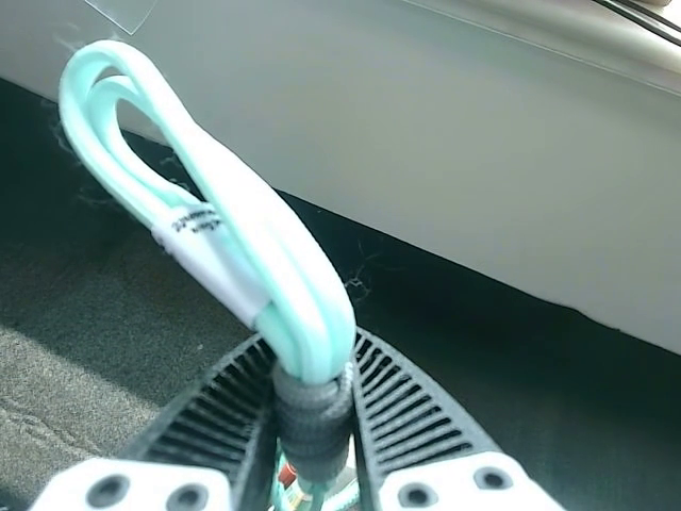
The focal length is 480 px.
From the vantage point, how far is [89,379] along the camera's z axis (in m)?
0.387

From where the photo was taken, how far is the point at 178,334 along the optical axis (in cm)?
42.3

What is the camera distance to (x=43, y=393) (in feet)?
1.228

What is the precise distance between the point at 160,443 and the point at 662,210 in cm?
37.0

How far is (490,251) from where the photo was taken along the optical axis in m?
0.443

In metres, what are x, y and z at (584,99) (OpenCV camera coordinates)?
(0.154, -0.104, 0.321)

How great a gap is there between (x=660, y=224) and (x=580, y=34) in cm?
15.3

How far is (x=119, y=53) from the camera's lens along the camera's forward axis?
0.099 metres

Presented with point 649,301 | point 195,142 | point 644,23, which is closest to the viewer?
point 195,142

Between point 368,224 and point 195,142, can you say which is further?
point 368,224

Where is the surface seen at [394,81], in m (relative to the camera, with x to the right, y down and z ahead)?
(0.031, -0.137, 0.377)

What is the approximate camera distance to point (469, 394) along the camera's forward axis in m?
0.413

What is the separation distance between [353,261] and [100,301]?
0.240m

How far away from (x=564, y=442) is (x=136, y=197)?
1.319 feet

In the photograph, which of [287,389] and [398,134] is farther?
[398,134]

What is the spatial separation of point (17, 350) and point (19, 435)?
7.6cm

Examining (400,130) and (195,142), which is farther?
(400,130)

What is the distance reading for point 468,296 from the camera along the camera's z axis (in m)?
0.483

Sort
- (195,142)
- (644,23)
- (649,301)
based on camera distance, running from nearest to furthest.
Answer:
1. (195,142)
2. (644,23)
3. (649,301)

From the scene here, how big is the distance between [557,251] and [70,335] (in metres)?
0.419

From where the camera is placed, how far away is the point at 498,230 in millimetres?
423

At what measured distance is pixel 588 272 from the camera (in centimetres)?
40.6

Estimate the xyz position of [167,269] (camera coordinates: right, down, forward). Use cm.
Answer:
(-18.1, 1.3, 46.7)
